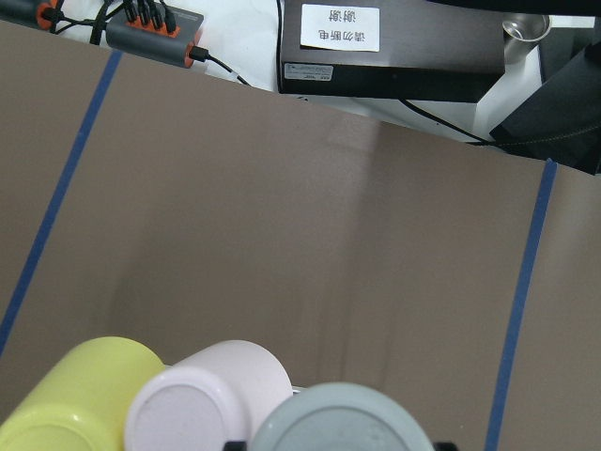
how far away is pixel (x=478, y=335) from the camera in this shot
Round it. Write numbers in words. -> thirty-six centimetres
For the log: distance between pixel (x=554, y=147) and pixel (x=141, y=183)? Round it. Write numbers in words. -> forty-one centimetres
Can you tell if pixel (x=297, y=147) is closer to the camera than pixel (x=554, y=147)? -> yes
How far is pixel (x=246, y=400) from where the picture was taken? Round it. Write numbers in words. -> twenty-one centimetres
